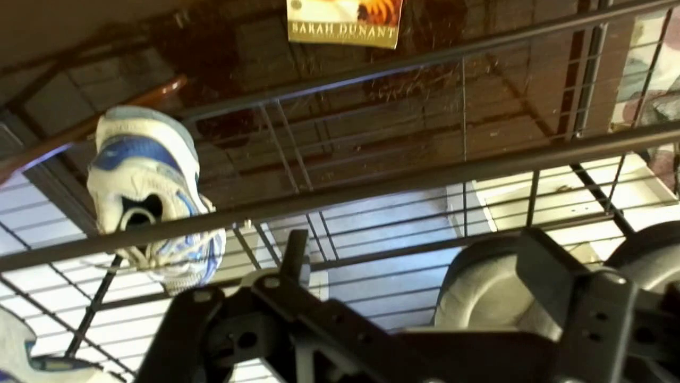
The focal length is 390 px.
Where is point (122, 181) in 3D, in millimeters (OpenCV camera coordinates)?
(-212, -12, 377)

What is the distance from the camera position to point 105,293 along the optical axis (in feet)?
2.140

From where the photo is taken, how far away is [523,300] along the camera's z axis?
0.304 meters

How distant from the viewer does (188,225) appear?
0.268 metres

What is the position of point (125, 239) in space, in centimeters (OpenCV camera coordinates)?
(-15.7, 3.3, 28.1)

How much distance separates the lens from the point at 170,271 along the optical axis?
420mm

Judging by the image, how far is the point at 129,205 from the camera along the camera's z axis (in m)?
0.389

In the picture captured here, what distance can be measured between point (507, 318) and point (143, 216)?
357 millimetres

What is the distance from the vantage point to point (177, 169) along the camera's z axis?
410 mm

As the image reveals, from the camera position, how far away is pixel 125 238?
281mm

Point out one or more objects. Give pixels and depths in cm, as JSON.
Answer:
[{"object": "slippers", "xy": [489, 290], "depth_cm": 28.8}]

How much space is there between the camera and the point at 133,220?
39.6 centimetres
